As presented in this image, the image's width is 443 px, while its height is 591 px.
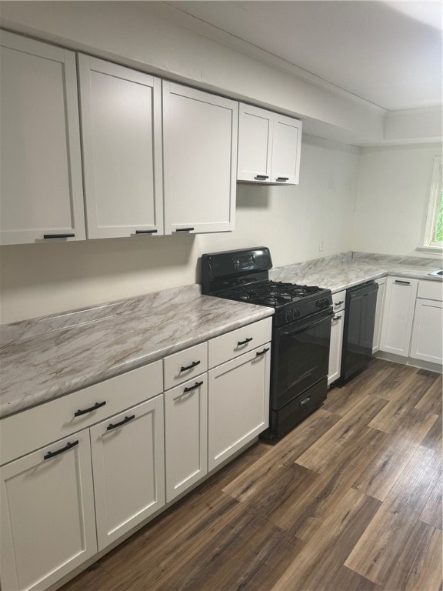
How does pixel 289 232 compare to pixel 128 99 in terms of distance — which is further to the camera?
pixel 289 232

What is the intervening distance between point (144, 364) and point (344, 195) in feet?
11.5

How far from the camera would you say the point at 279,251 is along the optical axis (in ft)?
12.1

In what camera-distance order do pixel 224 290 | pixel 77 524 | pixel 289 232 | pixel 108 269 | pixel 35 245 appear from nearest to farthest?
1. pixel 77 524
2. pixel 35 245
3. pixel 108 269
4. pixel 224 290
5. pixel 289 232

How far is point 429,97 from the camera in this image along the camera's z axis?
11.1 ft

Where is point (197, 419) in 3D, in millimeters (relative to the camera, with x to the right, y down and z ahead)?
(-126, 640, 2111)

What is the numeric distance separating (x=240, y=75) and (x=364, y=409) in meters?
2.57

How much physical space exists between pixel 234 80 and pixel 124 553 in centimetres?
250

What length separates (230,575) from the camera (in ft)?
5.84

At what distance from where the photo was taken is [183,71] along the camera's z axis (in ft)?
6.64

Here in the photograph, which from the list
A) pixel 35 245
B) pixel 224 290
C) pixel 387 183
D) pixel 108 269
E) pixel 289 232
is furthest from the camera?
pixel 387 183

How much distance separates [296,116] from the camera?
2.93 m

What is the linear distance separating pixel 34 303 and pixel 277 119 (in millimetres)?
1956

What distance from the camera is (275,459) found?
2.59m

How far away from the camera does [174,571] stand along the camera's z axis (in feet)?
5.90

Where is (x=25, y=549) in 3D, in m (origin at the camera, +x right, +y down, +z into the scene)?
(-0.70, 0.91, 1.46)

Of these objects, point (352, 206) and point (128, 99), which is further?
point (352, 206)

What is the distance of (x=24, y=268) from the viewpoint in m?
1.91

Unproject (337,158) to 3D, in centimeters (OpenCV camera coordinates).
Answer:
(120, -142, 423)

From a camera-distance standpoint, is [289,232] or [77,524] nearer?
[77,524]

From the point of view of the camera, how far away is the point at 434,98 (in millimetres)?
3416

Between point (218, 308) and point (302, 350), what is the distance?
2.35 ft

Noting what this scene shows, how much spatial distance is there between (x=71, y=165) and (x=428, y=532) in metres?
2.43
